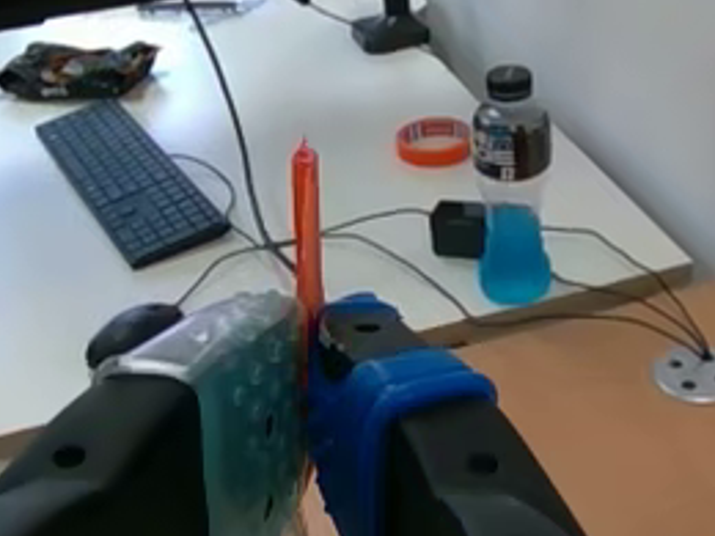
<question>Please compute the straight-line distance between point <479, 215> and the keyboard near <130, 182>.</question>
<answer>444 mm</answer>
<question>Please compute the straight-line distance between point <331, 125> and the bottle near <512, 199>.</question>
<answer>438 mm</answer>
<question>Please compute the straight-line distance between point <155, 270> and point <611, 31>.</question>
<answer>551 mm</answer>
